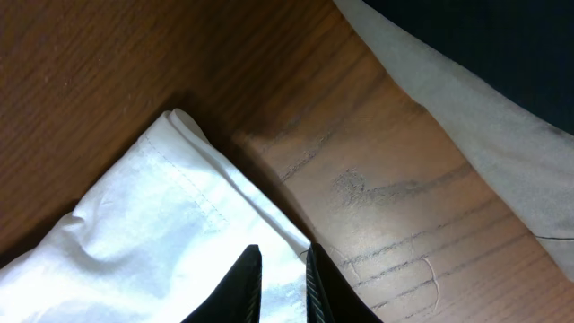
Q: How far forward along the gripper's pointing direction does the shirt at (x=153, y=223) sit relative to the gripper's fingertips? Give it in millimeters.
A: The shirt at (x=153, y=223): 45 millimeters.
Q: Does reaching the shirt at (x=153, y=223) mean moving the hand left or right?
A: Left, as far as I can tell.
